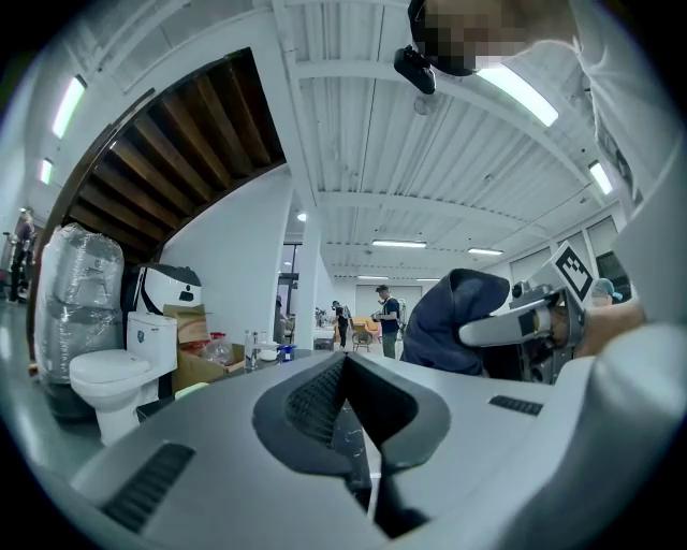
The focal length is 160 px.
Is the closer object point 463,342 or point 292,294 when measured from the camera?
point 463,342

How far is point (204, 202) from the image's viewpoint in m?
1.43

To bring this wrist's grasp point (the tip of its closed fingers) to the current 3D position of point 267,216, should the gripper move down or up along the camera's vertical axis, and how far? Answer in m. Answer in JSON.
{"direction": "up", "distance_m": 0.672}

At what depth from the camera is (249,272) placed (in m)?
1.41

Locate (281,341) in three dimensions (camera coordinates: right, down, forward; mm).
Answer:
(-894, 962, 2169)

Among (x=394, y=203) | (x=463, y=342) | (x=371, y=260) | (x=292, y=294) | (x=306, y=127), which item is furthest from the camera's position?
(x=292, y=294)

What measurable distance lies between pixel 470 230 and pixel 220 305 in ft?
14.95

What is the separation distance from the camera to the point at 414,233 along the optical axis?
11.272 feet

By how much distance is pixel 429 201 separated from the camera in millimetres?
2323

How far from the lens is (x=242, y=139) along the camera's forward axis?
1.17 m

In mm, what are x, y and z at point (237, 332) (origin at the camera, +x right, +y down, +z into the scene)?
(-957, 523, 1270)

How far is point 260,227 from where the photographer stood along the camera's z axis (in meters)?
1.53

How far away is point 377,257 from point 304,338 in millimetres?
3062

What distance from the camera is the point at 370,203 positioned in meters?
2.31

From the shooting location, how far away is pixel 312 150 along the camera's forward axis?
1.60 meters

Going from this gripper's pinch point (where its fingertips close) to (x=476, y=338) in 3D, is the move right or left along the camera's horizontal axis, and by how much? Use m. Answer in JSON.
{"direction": "right", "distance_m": 0.113}

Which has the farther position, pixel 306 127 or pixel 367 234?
pixel 367 234

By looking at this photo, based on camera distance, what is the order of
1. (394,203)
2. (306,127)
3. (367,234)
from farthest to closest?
(367,234) > (394,203) > (306,127)

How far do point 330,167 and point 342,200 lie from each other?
54.7 centimetres

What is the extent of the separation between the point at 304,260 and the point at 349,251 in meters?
2.06

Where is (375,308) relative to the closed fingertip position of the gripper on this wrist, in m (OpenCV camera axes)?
(0.951, 0.986, 4.703)

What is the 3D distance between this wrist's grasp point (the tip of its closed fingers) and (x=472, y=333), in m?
0.11

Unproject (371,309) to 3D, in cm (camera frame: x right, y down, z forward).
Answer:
(85.8, 106.8, 480.2)

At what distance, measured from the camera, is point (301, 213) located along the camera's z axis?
12.100 feet

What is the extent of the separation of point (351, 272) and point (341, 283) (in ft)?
1.69

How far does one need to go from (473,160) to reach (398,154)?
1.01 metres

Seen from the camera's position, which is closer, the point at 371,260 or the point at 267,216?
the point at 267,216
